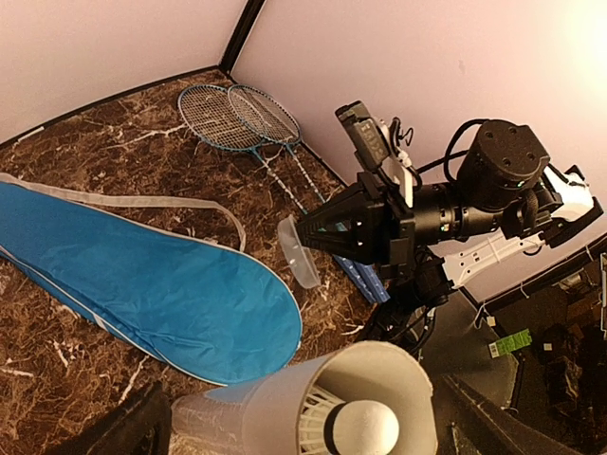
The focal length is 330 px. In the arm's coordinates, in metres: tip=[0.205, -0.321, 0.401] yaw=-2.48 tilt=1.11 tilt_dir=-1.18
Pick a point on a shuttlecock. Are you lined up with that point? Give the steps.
Shuttlecock: at (365, 427)
Going straight down, the gripper lands at: (298, 402)
Error right in the image ≈ 0.035 m
Error up in the image ≈ -0.009 m
Image right, in the arm's axes = (cos(yaw), sin(yaw)) = (cos(-2.48), sin(-2.48)) = (-0.789, -0.614)
Image up, in the arm's axes = (-sin(yaw), cos(yaw)) = (0.614, -0.789)
Move = error right × image right + error up × image up = 0.035 × (-0.789, -0.614) + (-0.009) × (0.614, -0.789) = (-0.033, -0.014) m
New position = tip + move = (0.205, -0.321) + (-0.033, -0.014) = (0.172, -0.335) m
Distance to move = √((-0.033)² + (-0.014)²) = 0.036 m
Lined up (within 0.02 m)? 0.036 ≥ 0.02, so no
